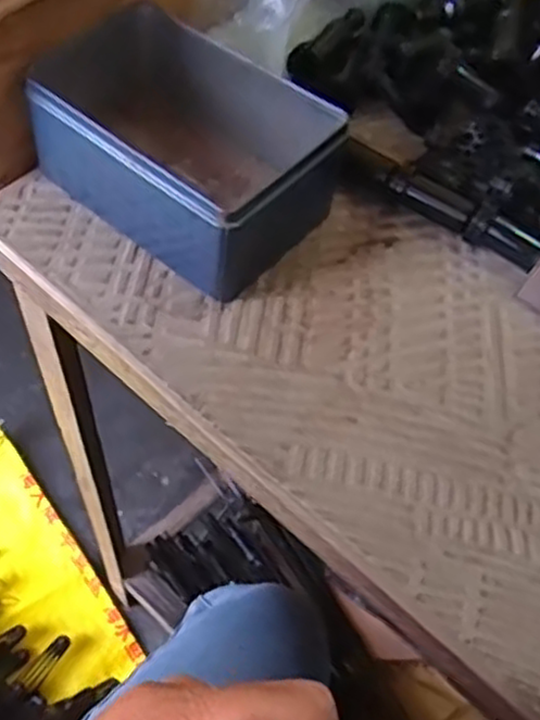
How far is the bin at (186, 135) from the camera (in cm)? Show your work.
Edges: (59, 47), (311, 231)
Physical span ≈ 16.7 cm
Span in pixels = √((311 − 59)² + (231 − 47)²) = 312 px
Focal length ≈ 760 px
Distance = focal length × physical span / span in pixels = 760 × 16.7 / 312 = 40.7 cm
